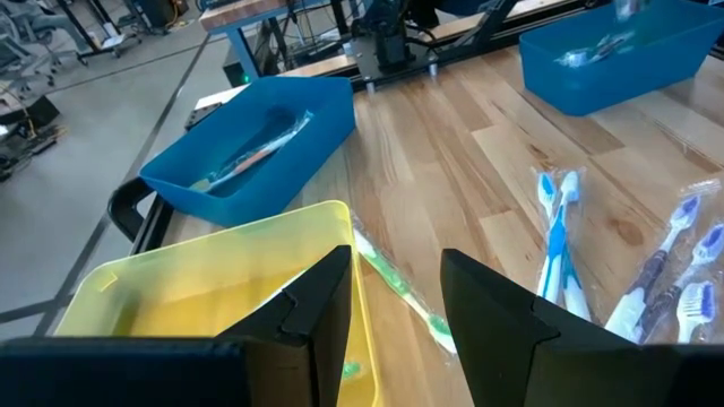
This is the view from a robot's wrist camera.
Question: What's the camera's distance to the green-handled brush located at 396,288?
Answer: Around 31.9 centimeters.

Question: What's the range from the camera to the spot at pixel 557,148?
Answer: 40.4 centimeters or so.

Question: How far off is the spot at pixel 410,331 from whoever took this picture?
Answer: It's 29.1 centimeters away.

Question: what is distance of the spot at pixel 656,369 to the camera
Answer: Somewhere near 3.7 centimeters.

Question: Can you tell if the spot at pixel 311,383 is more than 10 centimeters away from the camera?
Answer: No.

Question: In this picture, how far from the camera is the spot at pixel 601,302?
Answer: The depth is 26.9 centimeters.

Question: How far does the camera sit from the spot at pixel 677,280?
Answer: Estimated at 26.4 centimeters.

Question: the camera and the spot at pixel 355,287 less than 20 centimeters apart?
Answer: No.

